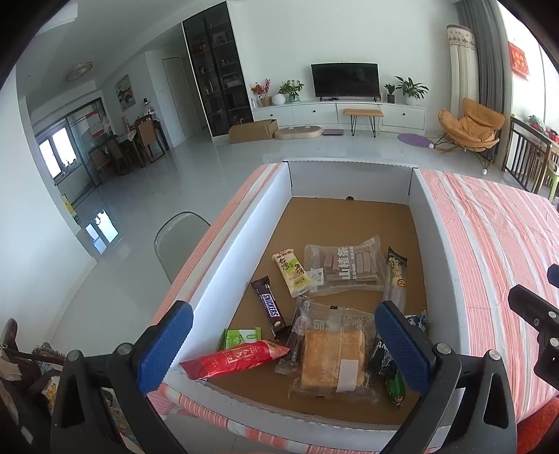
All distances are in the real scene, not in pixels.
The estimated distance from the spot at pixel (344, 389) to the spot at pixel (287, 199) is four hundred thirty-nine millimetres.
Looking through the camera, the spot at pixel (344, 389) is about two hundred five millimetres away.
In the real scene, the spot at pixel (194, 181) and the spot at pixel (255, 101) are separated by one thousand five hundred twenty-five millimetres, point to point.
